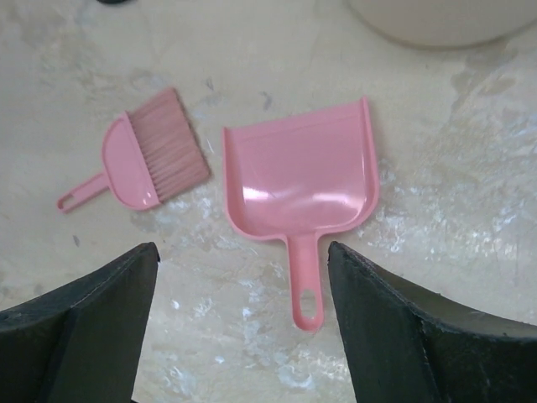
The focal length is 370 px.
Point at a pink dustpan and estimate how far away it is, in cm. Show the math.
Location: (302, 182)
Edges: (290, 117), (323, 320)
Apparent span = sqrt((323 - 290)^2 + (320 - 117)^2) = 206 px
Real span: about 19.6 cm
Distance = focal length * real span / apparent span = 370 * 19.6 / 206 = 35.2 cm
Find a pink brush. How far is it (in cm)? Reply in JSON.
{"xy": [151, 155], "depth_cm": 40.5}
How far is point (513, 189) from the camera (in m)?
0.30
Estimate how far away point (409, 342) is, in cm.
7.3
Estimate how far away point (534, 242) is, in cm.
28.7
